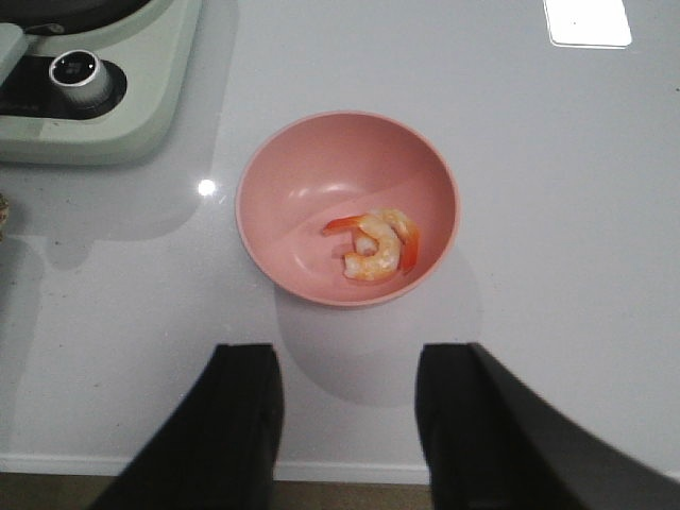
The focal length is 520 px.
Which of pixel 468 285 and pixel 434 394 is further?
pixel 468 285

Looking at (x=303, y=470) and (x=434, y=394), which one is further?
(x=303, y=470)

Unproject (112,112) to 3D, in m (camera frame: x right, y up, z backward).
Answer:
(-0.145, 0.084, -0.341)

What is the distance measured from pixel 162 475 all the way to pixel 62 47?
0.371 m

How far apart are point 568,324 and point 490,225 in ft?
0.274

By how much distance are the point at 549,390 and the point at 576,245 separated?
10.5 centimetres

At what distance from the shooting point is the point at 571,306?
1.147ft

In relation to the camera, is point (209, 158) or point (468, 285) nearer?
point (468, 285)

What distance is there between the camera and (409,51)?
1.465 feet

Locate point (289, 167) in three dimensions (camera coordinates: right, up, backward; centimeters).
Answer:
(-3.2, 5.1, -35.3)

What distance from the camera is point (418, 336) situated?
340 millimetres

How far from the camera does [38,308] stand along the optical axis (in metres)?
0.346

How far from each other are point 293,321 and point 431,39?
0.274 m

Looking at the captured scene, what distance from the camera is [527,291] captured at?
0.354m

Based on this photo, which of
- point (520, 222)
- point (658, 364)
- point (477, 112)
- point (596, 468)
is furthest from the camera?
point (477, 112)

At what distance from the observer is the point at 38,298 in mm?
349

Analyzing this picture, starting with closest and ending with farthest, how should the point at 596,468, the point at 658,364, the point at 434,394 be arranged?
the point at 596,468
the point at 434,394
the point at 658,364

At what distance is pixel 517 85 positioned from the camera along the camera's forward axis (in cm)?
43.1

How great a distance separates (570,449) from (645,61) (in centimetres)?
47.2

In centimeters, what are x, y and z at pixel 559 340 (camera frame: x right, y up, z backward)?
(14.4, -6.3, -34.0)

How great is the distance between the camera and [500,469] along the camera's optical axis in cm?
7.6

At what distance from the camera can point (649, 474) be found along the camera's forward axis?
0.067m

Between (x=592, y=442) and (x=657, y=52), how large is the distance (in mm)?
482
